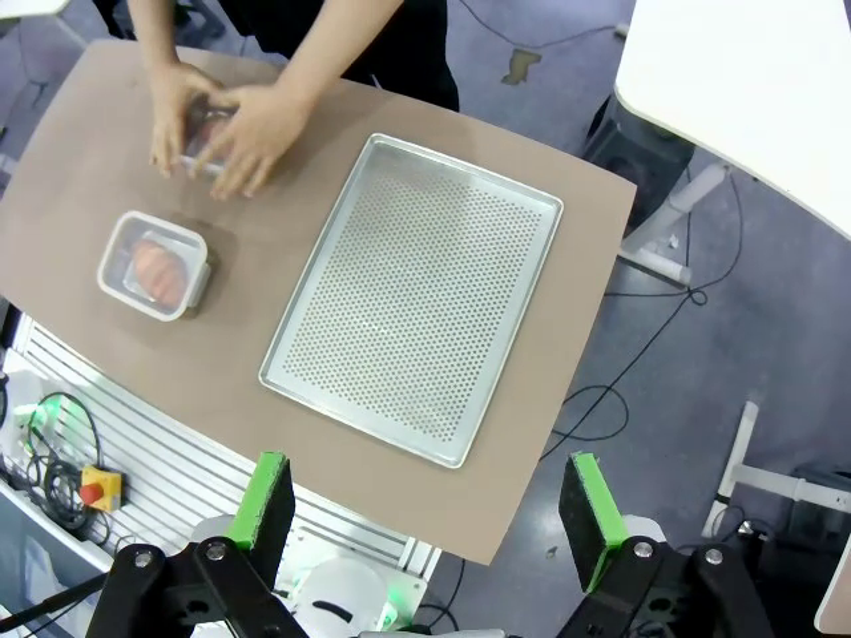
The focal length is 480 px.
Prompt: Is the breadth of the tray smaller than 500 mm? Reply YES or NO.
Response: YES

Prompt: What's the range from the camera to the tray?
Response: Roughly 661 mm.

